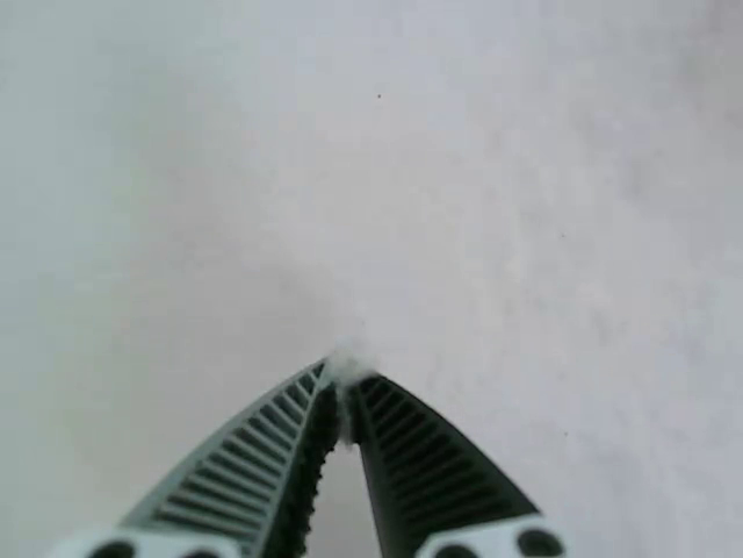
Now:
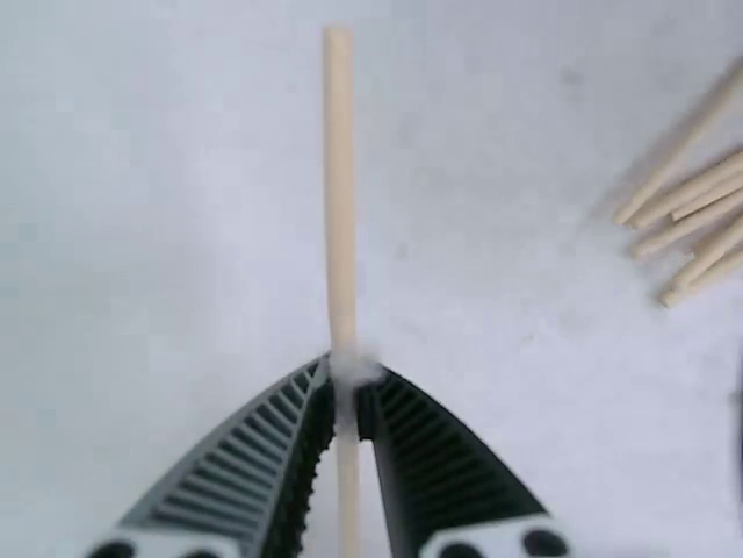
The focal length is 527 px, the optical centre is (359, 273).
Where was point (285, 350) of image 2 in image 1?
[505, 176]
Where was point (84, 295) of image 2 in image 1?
[248, 29]
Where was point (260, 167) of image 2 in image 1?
out of view
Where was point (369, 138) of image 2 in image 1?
out of view
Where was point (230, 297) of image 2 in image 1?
[451, 66]
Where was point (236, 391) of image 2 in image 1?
[405, 232]
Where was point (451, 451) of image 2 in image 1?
on the gripper
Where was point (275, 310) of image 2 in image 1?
[514, 102]
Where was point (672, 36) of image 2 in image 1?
out of view
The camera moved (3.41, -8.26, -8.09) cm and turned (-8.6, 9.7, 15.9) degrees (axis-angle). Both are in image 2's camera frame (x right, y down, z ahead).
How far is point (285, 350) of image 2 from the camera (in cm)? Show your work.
Match in image 1: (505, 176)
Lens distortion: small
Corrected for the turn = (505, 176) rotated by (8.6, -9.7, -15.9) degrees = (374, 71)
Parallax in y = 71 - 350 = -279 px
Pixels from centre = 71 - 273 = -202 px
Depth = (focal length × move down - pixels from centre × move ahead) / parallax = (527 × (-8.26) - (-202) × (-8.09)) / (-279) = (-4353.02 - 1634.18) / (-279) = -5987.2 / (-279) = 21.5 cm
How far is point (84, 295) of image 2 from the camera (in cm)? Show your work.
Match in image 1: (248, 29)
Lens distortion: small
Corrected for the turn = (248, 29) rotated by (8.6, -9.7, -15.9) degrees = (51, -34)
Parallax in y = -34 - 295 = -329 px
Pixels from centre = -34 - 273 = -307 px
Depth = (focal length × move down - pixels from centre × move ahead) / parallax = (527 × (-8.26) - (-307) × (-8.09)) / (-329) = (-4353.02 - 2483.63) / (-329) = -6836.65 / (-329) = 20.8 cm
